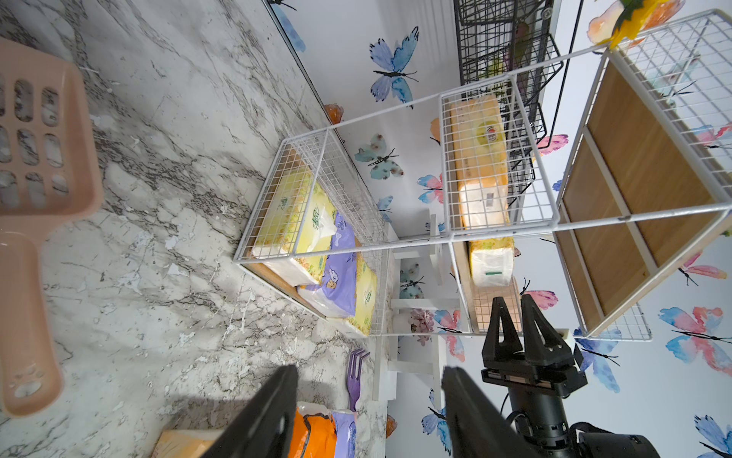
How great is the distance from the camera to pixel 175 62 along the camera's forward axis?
0.823ft

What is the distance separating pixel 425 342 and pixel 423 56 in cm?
66.4

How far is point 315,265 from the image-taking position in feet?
1.112

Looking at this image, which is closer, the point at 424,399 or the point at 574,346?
the point at 574,346

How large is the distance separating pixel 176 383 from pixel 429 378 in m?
0.711

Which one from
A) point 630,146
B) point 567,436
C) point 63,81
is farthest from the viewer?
point 567,436

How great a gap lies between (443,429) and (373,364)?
28.3 cm

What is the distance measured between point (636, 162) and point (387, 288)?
0.590 m

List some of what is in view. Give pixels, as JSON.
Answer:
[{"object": "pink scoop", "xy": [35, 159]}]

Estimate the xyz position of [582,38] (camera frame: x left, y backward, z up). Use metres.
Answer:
(-0.340, -0.410, 0.292)

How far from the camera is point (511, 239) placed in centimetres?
27.4

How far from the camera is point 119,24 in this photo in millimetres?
211

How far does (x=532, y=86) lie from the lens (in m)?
0.442

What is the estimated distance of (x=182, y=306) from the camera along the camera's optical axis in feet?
0.779

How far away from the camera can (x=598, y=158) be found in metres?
0.300

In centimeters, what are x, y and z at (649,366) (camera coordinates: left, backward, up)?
(-66.3, -60.5, -29.4)

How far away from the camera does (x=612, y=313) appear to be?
310 mm

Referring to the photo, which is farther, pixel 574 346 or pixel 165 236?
pixel 574 346
